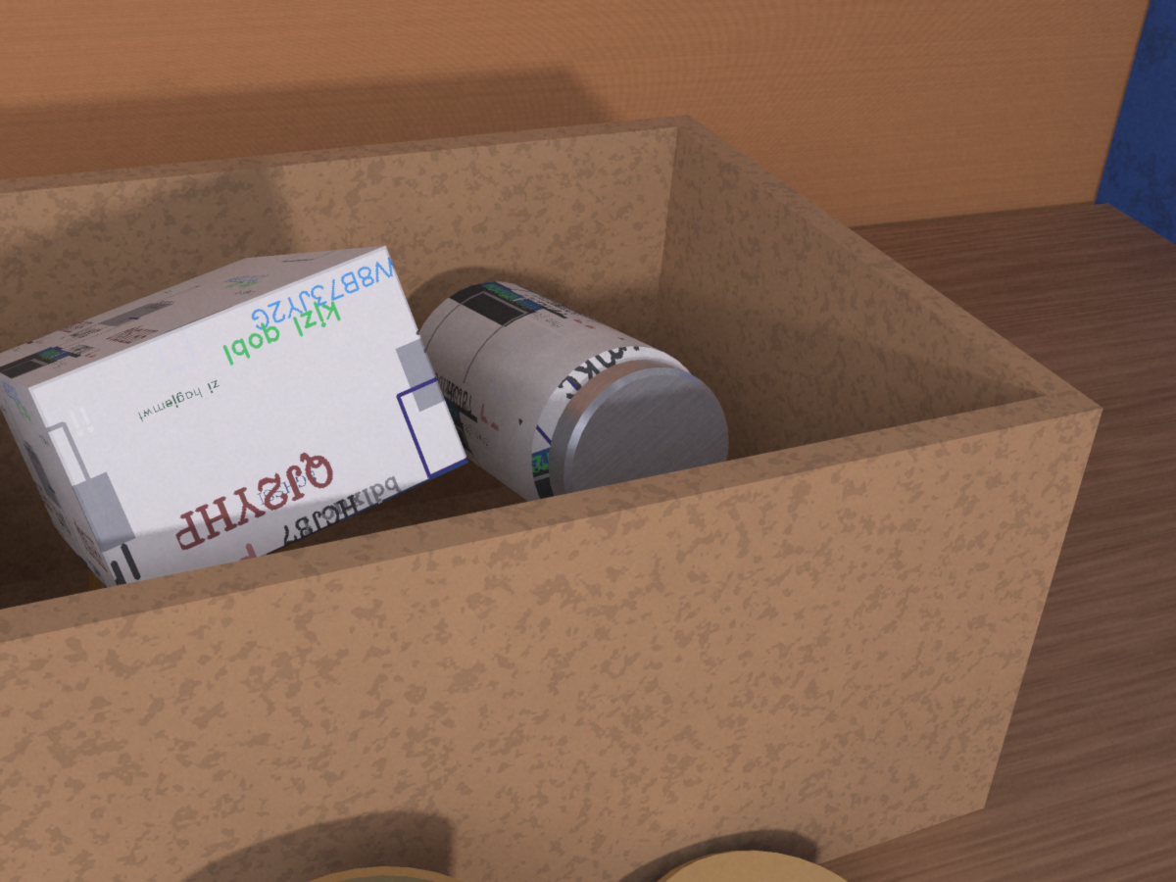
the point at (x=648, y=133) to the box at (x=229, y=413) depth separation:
247 millimetres
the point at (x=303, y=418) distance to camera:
422 millimetres
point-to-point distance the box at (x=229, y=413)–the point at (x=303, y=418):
20 millimetres
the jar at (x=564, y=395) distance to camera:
521 millimetres
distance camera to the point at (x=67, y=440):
397 millimetres
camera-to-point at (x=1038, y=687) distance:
638 millimetres
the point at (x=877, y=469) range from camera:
454 millimetres
